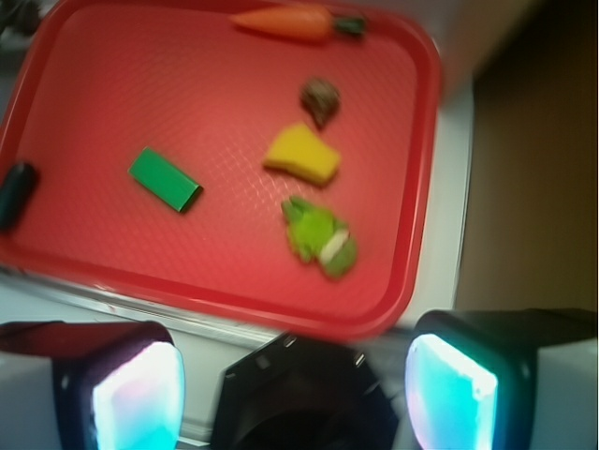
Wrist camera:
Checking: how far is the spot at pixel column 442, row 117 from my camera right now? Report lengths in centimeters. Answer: The camera is 29.4 cm from the spot at pixel column 442, row 117.
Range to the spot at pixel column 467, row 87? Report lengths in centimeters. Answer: Roughly 29.8 cm from the viewpoint.
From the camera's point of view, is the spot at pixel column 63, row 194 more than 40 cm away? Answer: no
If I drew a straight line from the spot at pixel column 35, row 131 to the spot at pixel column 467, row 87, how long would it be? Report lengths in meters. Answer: About 0.441 m, straight-line.
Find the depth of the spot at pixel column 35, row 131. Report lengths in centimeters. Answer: Roughly 29.3 cm from the viewpoint.
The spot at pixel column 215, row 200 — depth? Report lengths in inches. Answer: About 11.2 in from the camera.
